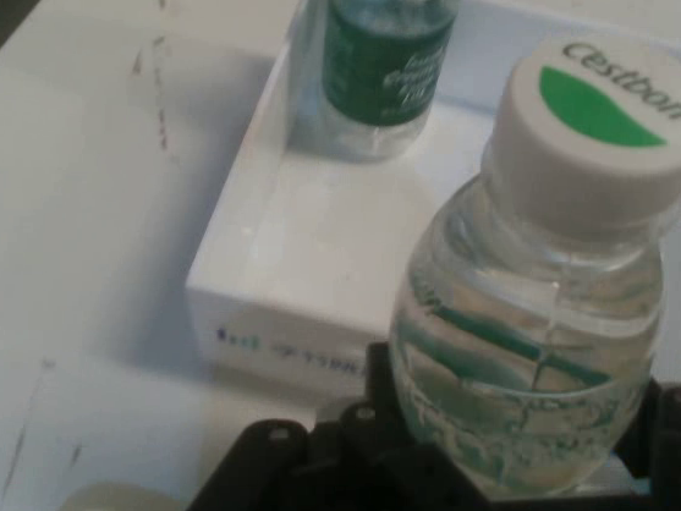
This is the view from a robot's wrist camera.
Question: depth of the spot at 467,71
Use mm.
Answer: About 406 millimeters.

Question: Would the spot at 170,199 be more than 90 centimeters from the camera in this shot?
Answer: Nope.

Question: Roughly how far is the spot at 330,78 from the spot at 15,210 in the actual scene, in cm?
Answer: About 17 centimeters.

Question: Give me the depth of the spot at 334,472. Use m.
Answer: About 0.13 meters.

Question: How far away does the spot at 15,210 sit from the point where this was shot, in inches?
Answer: About 14 inches.

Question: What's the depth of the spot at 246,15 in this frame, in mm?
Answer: About 448 millimeters.

